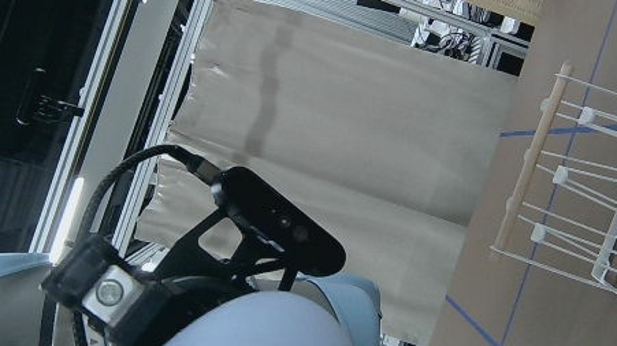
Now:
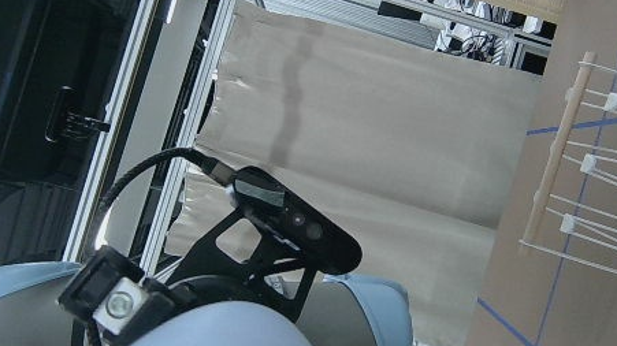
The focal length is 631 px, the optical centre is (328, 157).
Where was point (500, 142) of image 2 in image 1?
[473, 141]
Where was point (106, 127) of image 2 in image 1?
[79, 112]
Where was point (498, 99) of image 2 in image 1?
[473, 97]
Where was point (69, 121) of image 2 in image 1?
[41, 104]
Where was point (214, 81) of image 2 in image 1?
[190, 67]
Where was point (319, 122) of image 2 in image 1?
[295, 113]
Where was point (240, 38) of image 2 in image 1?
[218, 26]
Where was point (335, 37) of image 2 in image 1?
[315, 29]
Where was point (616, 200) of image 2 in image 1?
[585, 208]
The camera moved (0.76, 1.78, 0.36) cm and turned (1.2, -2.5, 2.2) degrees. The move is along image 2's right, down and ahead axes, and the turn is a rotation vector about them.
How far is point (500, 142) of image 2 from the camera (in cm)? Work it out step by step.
Same point in image 1: (473, 141)
Lens distortion: small
Corrected for the turn = (473, 141) rotated by (-1.2, 2.5, -2.2) degrees = (502, 148)
Shift in y = 148 − 142 = 6 px, too small to triangulate
Depth by eye ≈ 203.7 cm
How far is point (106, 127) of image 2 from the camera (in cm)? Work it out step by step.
Same point in image 1: (79, 112)
Lens distortion: small
Corrected for the turn = (79, 112) rotated by (-1.2, 2.5, -2.2) degrees = (109, 135)
Shift in y = 135 − 127 = 8 px, too small to triangulate
Depth by eye ≈ 145.4 cm
